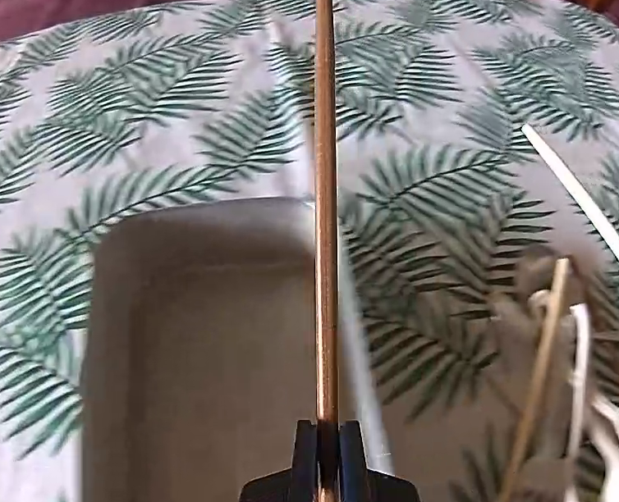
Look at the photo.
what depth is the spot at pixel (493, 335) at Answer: Roughly 27.1 cm.
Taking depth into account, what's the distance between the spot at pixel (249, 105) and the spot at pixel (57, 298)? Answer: Somewhere around 21.1 cm.
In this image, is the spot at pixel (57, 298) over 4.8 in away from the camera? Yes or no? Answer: Yes
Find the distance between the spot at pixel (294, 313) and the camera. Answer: Its depth is about 27.1 cm.
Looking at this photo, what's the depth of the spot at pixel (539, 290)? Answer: The camera is 27.8 cm from the spot at pixel (539, 290).
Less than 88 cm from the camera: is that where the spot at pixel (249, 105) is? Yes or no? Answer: Yes
